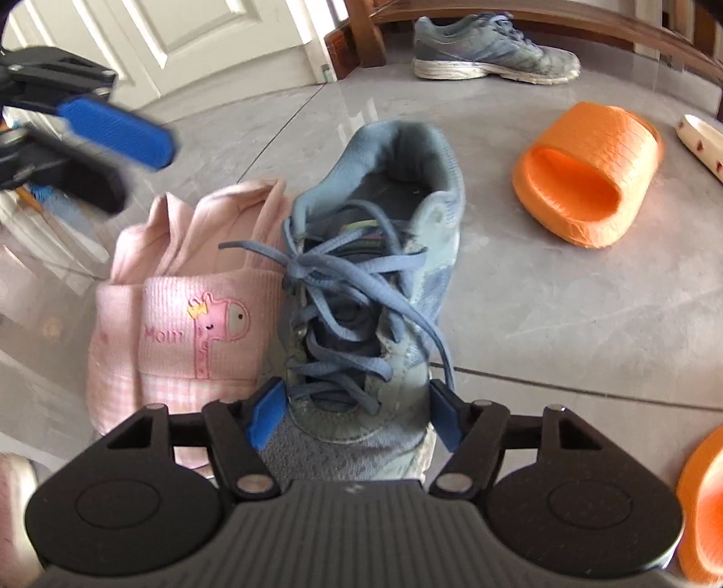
Can you measure the point at (622, 187) to the point at (156, 416)? [inches] Roughly is fine.
=> 11 in
Between the point at (156, 416) and the point at (544, 184), which is at greater depth?
=> the point at (544, 184)
Is the camera closer to the point at (92, 397) than to the point at (622, 187)?
=> no
Give the depth of the point at (535, 134) relative to the camera. [inches] Roughly is fine.
=> 11 in
How do the point at (532, 341) and the point at (583, 100) compare, which is closer to the camera?
=> the point at (532, 341)
I want to know how far the point at (535, 134) is from the point at (544, 184). [inches] Roughly is fine.
=> 5 in
